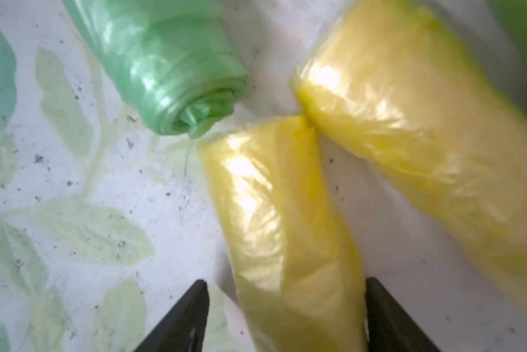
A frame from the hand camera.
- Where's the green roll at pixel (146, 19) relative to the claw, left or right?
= left
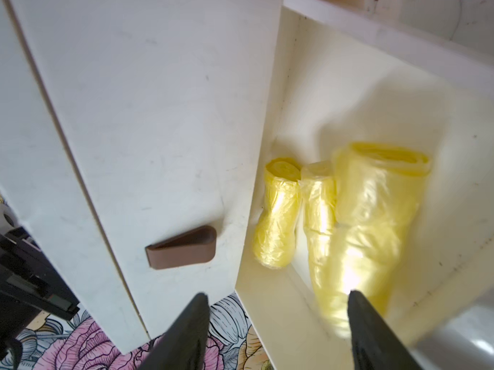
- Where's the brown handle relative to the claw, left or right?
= left
